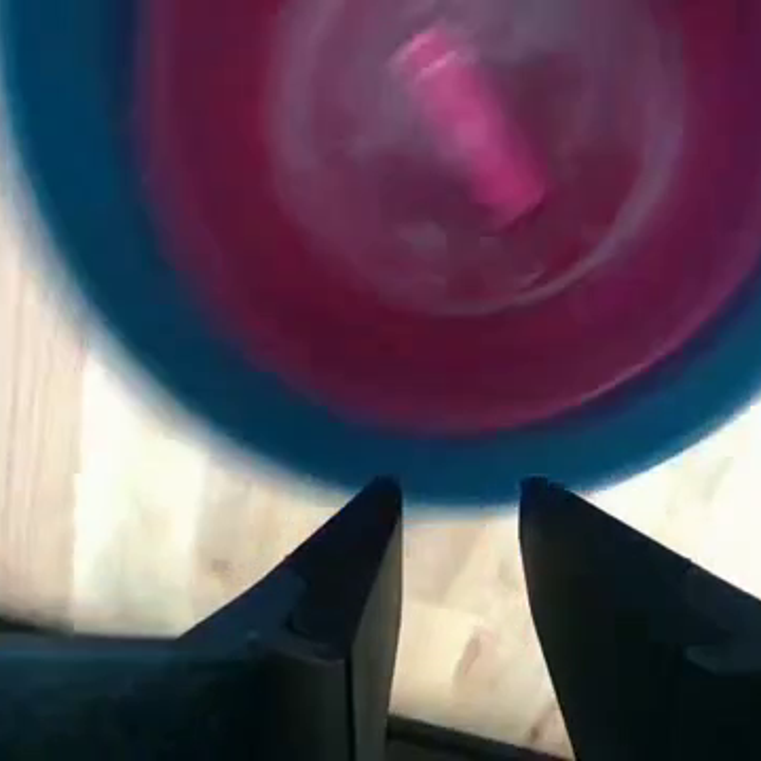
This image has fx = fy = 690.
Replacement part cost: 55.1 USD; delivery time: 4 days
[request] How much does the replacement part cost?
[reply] The replacement part costs 55.1 USD.
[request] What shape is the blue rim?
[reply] Round, like a circle
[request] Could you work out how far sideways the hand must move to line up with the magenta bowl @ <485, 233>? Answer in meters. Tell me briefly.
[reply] It comes to 0.023 m to the right.
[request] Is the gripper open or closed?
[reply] Open
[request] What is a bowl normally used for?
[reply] It is normally used for holding food or other items.
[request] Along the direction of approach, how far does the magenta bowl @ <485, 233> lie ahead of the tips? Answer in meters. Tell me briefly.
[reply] Looks like 0.134 m.
